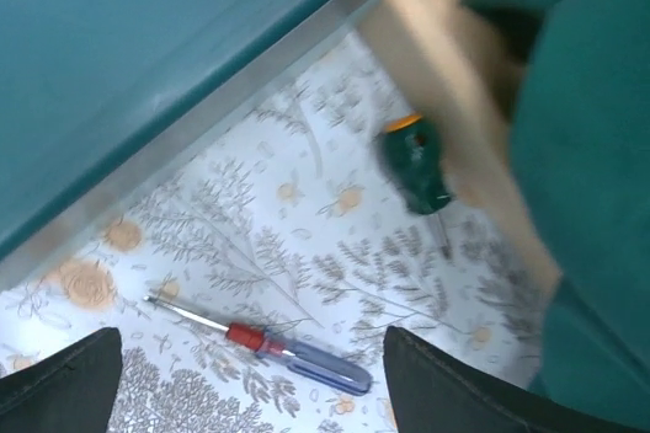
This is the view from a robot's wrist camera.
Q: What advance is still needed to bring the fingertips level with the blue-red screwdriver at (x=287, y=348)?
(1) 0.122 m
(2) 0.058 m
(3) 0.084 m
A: 3
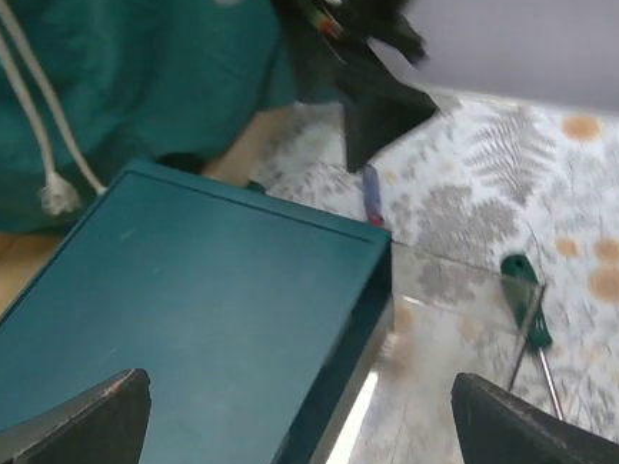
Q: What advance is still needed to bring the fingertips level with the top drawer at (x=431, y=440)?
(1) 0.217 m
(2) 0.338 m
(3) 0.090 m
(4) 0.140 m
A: 4
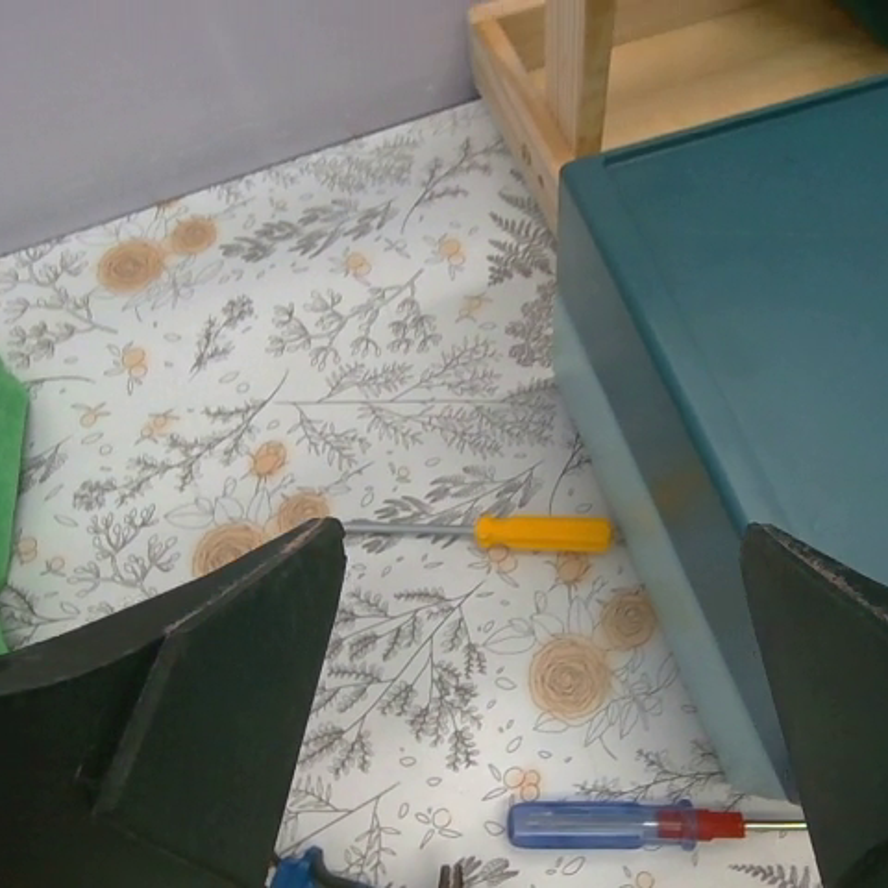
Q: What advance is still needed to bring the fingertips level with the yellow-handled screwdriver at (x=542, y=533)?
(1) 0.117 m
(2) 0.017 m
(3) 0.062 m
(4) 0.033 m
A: 1
